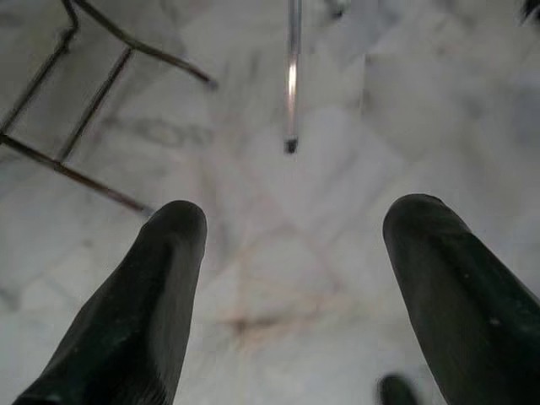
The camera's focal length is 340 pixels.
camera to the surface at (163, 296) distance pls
Looks like 62 mm.
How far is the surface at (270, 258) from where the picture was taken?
It's about 689 mm away.
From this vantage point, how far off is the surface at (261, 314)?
Somewhere near 654 mm.
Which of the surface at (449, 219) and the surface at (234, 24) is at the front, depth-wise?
The surface at (449, 219) is the nearer one.
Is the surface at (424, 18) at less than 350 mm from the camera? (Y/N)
N
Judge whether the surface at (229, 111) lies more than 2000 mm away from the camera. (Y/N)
N
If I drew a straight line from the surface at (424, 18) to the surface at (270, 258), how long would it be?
My estimate is 703 mm.
